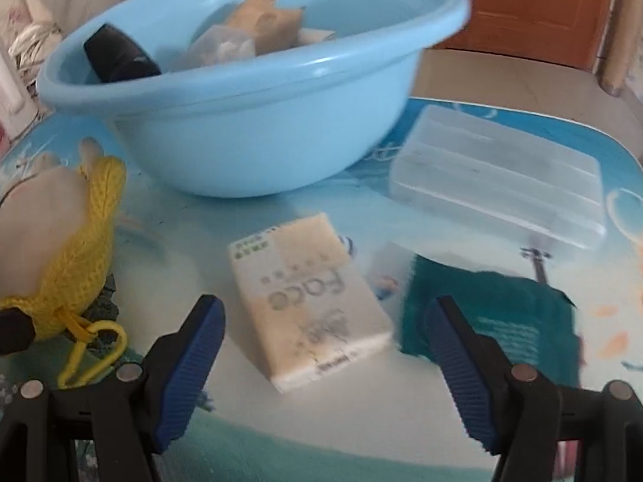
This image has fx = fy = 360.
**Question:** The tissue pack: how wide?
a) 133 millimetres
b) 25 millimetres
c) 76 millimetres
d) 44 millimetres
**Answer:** d)

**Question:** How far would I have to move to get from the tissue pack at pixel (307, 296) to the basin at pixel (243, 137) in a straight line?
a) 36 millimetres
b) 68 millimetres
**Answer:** b)

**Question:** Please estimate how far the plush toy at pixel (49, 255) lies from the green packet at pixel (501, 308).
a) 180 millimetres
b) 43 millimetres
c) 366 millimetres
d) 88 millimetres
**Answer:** a)

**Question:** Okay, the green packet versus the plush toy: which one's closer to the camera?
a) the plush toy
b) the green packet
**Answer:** a)

